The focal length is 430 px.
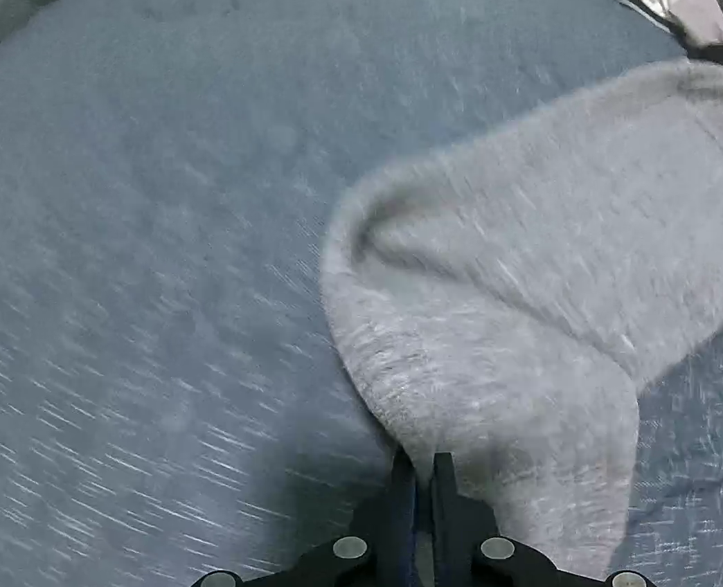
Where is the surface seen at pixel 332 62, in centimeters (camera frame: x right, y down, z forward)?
(-2.5, -16.1, 26.7)

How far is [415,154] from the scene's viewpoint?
0.730 ft

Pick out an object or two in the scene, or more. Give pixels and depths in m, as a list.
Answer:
- blue bed cover (106, 259): 0.192 m

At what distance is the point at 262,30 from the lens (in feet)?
0.964

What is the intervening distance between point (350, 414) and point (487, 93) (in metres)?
0.221

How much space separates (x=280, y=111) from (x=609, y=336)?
8.49 inches

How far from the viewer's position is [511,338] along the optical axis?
146 millimetres

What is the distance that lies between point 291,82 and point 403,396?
0.218 m

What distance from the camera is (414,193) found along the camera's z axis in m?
0.184

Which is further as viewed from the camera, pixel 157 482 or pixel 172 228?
pixel 172 228

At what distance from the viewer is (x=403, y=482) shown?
9.9 cm

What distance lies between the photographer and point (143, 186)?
8.38 inches

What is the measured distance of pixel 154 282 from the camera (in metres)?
0.186

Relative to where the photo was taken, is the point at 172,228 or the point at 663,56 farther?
the point at 663,56

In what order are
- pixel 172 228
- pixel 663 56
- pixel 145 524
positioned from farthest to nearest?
pixel 663 56 > pixel 172 228 > pixel 145 524

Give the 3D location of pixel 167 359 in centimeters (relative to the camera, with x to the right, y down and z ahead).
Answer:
(-8.4, 2.6, 16.9)

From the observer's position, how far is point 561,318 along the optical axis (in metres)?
0.159

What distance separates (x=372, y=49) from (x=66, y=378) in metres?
0.280
